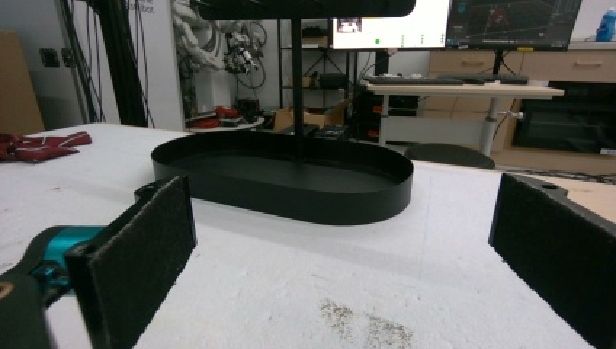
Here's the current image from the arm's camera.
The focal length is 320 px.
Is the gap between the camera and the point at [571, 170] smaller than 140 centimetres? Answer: Nope.
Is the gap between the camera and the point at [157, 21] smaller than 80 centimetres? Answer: Nope.
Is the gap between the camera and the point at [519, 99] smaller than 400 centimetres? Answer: Yep.
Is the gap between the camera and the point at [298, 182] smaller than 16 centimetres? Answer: Nope.
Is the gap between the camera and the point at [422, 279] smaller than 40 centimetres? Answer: Yep.
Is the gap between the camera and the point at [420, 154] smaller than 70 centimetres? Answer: Nope.
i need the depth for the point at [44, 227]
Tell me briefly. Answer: That's 26.0 centimetres.
